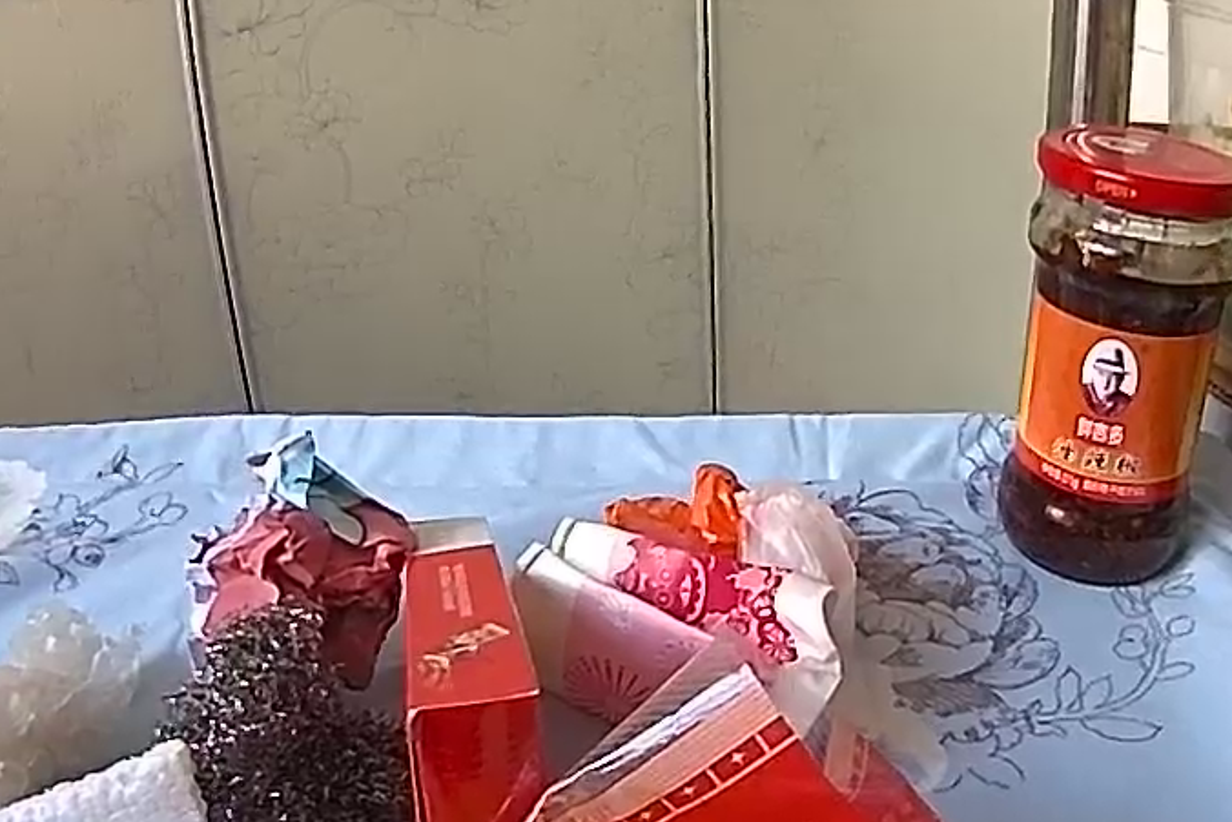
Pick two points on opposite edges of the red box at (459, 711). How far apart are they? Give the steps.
Physical span: about 2.3 cm
Edge pixels: (407, 716), (538, 705)
Span in the image = sqrt((538 - 407)^2 + (716 - 705)^2) = 131 px
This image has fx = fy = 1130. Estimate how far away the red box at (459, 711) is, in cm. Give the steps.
Distance = focal length * physical span / span in the image = 1130 * 2.3 / 131 = 19.8 cm
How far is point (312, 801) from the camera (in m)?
0.250
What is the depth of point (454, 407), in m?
0.908
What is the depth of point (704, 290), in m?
0.932
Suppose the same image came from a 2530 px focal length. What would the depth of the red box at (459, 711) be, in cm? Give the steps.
Distance = focal length * physical span / span in the image = 2530 * 2.3 / 131 = 44.4 cm
